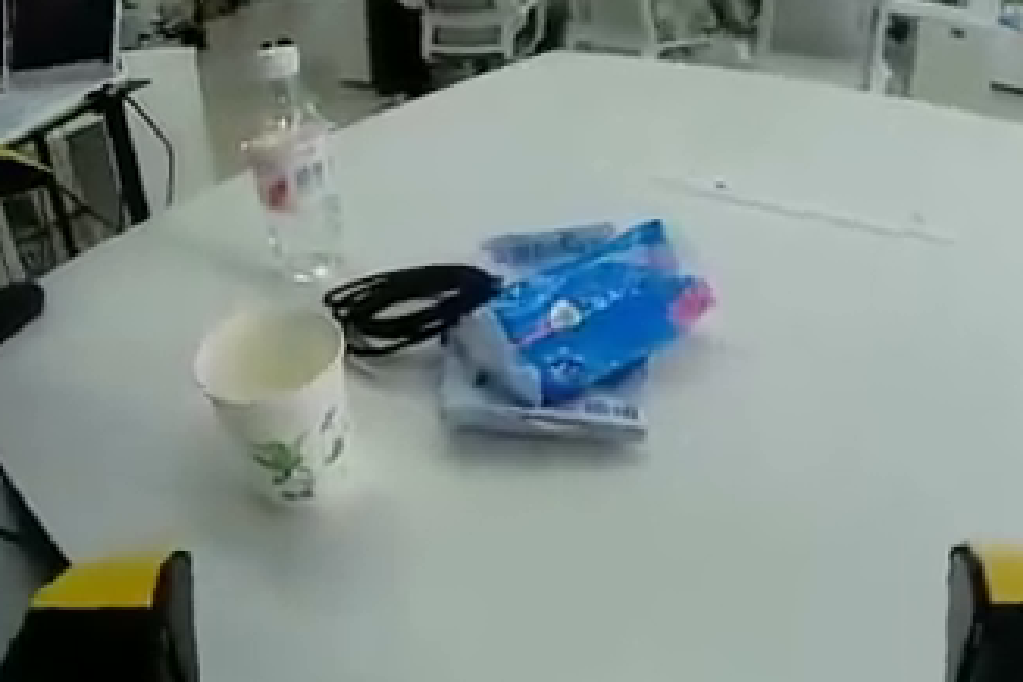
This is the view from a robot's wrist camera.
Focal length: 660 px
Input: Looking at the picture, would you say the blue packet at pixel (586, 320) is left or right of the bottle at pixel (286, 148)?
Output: right
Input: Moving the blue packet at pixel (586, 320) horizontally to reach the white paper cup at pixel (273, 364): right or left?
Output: left
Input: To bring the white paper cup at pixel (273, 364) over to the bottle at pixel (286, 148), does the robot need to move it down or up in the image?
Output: up
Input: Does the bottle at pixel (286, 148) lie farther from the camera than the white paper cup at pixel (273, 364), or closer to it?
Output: farther
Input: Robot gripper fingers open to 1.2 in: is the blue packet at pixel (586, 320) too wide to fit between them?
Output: Yep
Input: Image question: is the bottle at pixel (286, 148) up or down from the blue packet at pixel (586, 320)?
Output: up
